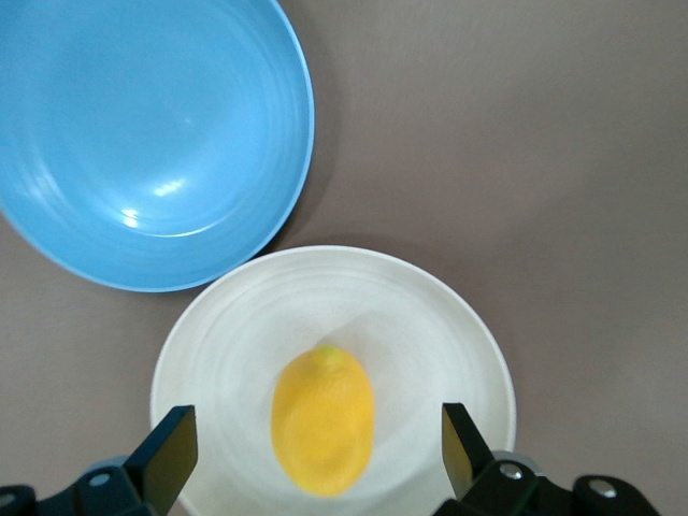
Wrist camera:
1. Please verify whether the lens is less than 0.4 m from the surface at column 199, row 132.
Yes.
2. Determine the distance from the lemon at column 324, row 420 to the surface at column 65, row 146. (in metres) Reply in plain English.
I get 0.228 m.
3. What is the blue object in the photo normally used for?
It is a dish that is normally used for serving or holding food.
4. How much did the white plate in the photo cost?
The price of the white plate cannot be determined from the photo.
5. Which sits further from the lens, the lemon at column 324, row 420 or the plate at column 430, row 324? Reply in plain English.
The plate, it's more distant.
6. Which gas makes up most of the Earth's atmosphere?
Nitrogen.
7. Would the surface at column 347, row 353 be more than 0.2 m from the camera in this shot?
Yes.
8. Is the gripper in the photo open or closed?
The gripper is open, with its two fingers spread apart.
